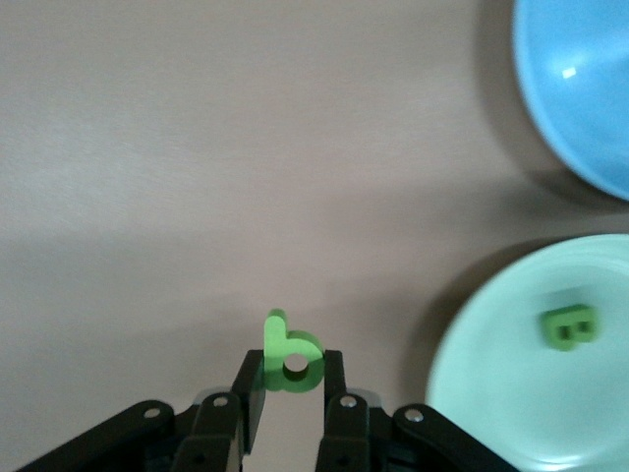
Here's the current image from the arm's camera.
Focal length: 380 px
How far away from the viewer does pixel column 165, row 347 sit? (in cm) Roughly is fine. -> 24 cm.
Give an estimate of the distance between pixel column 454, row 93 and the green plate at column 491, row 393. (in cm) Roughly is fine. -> 18 cm.
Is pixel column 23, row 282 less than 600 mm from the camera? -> Yes.
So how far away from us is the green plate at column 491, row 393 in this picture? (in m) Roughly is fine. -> 0.24 m.
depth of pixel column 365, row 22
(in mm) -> 211 mm.
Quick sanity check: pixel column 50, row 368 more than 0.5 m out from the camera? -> No.
